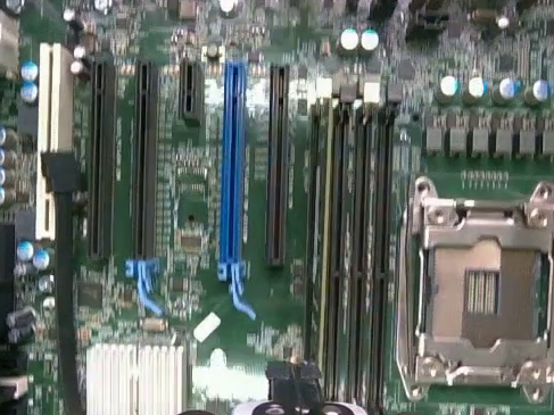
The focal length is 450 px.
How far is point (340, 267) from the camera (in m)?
0.21
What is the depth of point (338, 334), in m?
0.21
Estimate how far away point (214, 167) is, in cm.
20.9
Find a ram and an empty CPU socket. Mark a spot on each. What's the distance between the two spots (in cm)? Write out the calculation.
Ram: at (328, 256), depth ≈ 20.7 cm
Empty CPU socket: at (484, 289), depth ≈ 20.5 cm
Difference across the image ≈ 7.3 cm
Depth difference = 20.7 − 20.5 = 0.2 cm
Total distance = √(difference across the image² + depth difference²) = √(7.3² + 0.2²) = 7.3 cm
